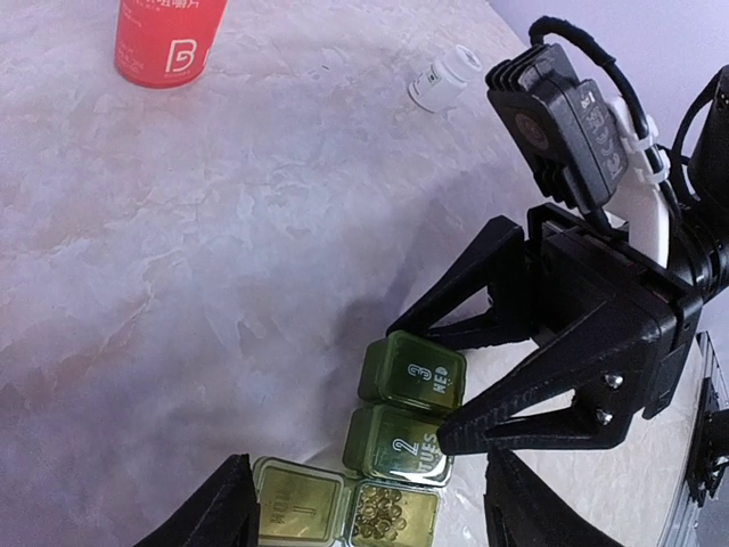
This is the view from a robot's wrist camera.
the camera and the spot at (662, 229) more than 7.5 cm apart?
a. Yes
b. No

a. Yes

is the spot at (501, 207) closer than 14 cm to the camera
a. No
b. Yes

a. No

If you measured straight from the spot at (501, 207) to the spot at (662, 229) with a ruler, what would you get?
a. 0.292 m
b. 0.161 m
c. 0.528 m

b. 0.161 m

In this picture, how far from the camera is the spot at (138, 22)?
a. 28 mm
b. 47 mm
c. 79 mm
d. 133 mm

d. 133 mm

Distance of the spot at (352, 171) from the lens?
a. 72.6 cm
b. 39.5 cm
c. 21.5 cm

c. 21.5 cm

